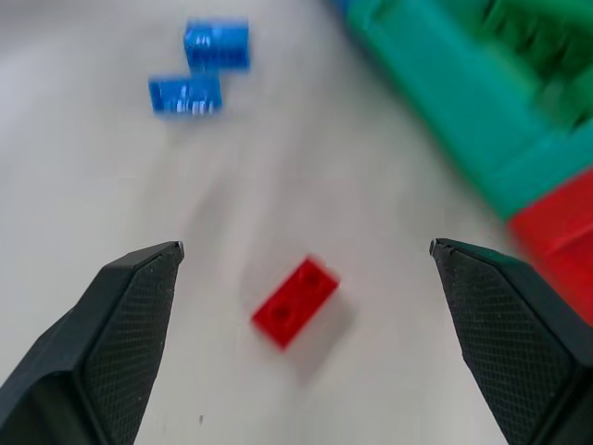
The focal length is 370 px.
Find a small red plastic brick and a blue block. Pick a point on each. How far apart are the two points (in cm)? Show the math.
Small red plastic brick: at (297, 300), depth ≈ 13.6 cm
Blue block: at (217, 45), depth ≈ 17.7 cm
Difference across the image ≈ 12.2 cm
Depth difference = 17.7 − 13.6 = 4.1 cm
Total distance = √(difference across the image² + depth difference²) = √(12.2² + 4.1²) = 12.9 cm
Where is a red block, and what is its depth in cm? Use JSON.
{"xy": [552, 229], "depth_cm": 11.3}
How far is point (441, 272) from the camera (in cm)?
10.0
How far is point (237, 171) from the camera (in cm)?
16.7
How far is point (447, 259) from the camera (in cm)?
9.6
